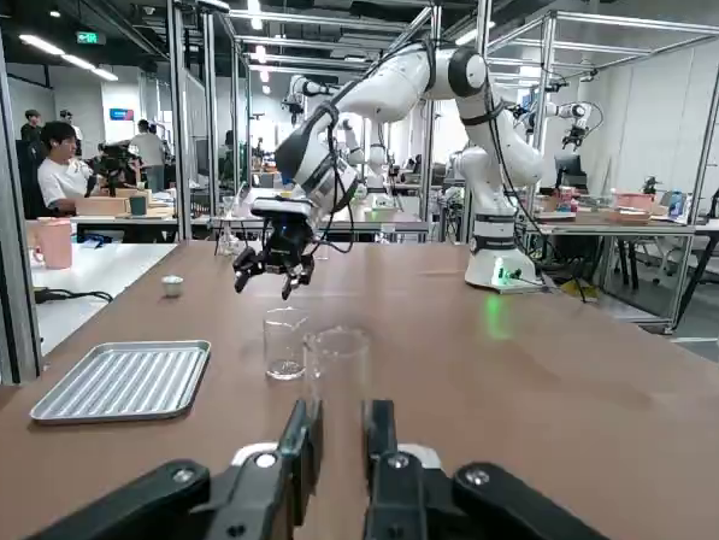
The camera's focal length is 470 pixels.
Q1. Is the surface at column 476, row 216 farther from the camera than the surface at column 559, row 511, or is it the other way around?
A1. The surface at column 476, row 216

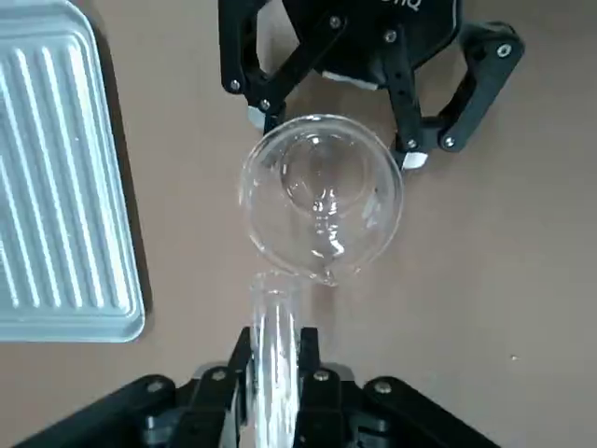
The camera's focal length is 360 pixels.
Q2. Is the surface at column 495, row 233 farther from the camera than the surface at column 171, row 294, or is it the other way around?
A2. The surface at column 171, row 294

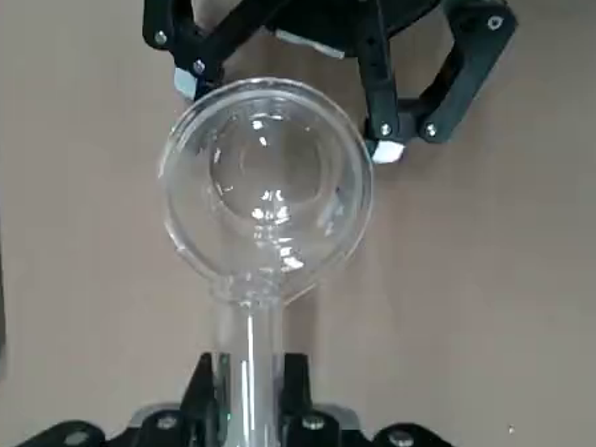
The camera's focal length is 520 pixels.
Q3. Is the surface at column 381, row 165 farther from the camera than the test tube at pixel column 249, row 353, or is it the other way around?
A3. The surface at column 381, row 165

